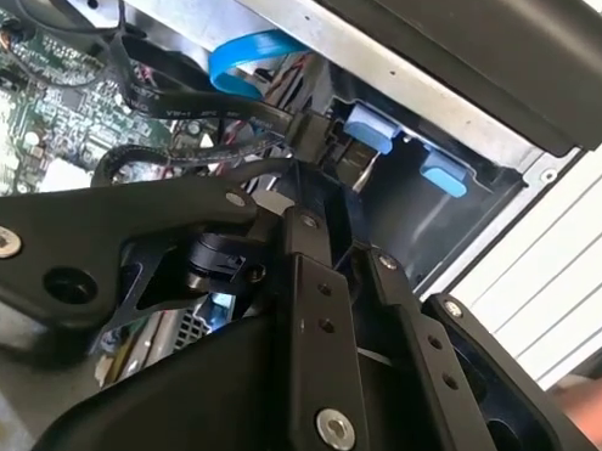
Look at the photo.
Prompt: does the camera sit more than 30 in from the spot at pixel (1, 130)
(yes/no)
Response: No

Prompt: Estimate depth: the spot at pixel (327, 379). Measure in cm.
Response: I'd estimate 7.5 cm.

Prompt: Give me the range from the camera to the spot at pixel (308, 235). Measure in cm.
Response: Looks like 12.1 cm.

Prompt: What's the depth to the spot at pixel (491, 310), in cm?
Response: Somewhere near 40.6 cm.

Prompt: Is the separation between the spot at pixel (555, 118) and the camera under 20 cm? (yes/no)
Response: Yes

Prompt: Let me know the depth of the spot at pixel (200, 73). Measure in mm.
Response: The camera is 281 mm from the spot at pixel (200, 73).

